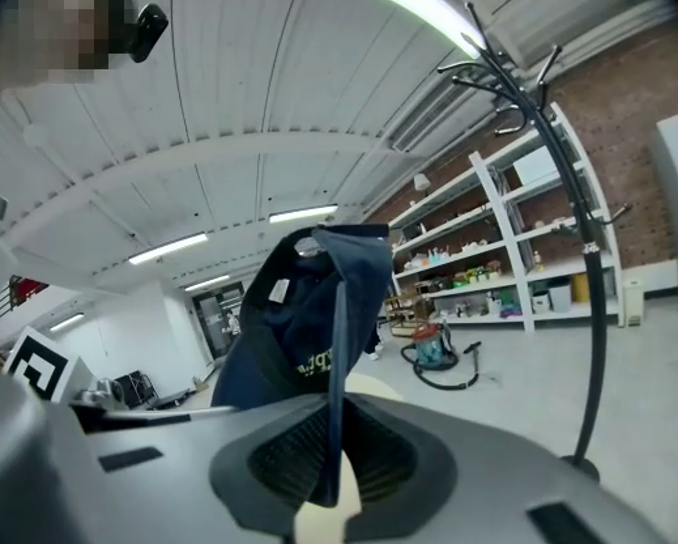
Query: How far is the spot at pixel (180, 323) from where the picture was taken? Use metres. A rough figure will do. Just the number.
Result: 4.0
Query: How far off is the spot at pixel (193, 175) from whoever took this picture? Use metres. A rough figure will do. Just the number.
Result: 1.9
Query: Where along the depth axis is the spot at pixel (182, 364), counting from the camera? Use metres. A rough figure will do. Just the number.
Result: 3.4
Query: How much distance separates the camera from the spot at pixel (174, 305)? Use metres. A rough figure will do. Just the number.
Result: 4.0
Query: distance from camera to the spot at pixel (294, 141)? Use metres. A rough figure will do. Just the number.
Result: 1.9
Query: Estimate how far from the lens the spot at pixel (224, 203) is. Use metres. A rough figure will do. Just the number.
Result: 2.6
